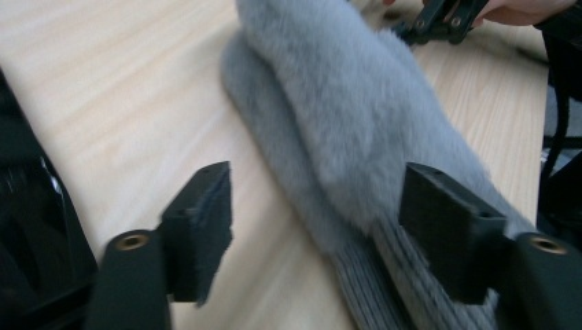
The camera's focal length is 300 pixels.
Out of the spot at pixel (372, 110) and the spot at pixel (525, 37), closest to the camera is the spot at pixel (372, 110).
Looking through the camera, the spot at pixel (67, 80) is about 0.18 meters away.
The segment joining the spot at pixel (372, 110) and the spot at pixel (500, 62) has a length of 0.25 meters.
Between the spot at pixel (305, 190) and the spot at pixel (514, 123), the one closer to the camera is the spot at pixel (305, 190).
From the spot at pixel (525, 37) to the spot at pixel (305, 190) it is 0.34 meters.
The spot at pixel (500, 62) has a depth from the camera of 0.30 meters.
